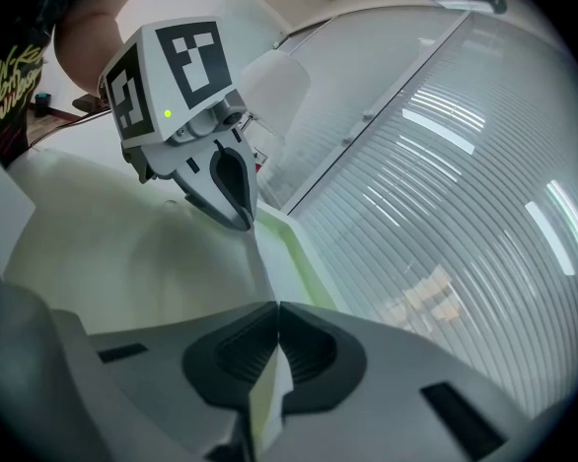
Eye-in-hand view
Is point (330, 235) nearer the camera than point (307, 329) is? Write 1 for yes and 0 for no. Answer: 0
Find the distance between point (364, 287) and the camera. [cm] Answer: The picture puts point (364, 287) at a depth of 29.5 cm.
What is the distance between the camera and point (386, 243) in cm? Answer: In this image, the depth of point (386, 243) is roughly 28.5 cm.
Between point (349, 257) and point (307, 329), what's the distance in cm? Answer: The real-world distance between point (349, 257) and point (307, 329) is approximately 29.0 cm.
Estimate the camera's range to point (349, 257). [cm] Answer: The camera is separated from point (349, 257) by 33.2 cm.
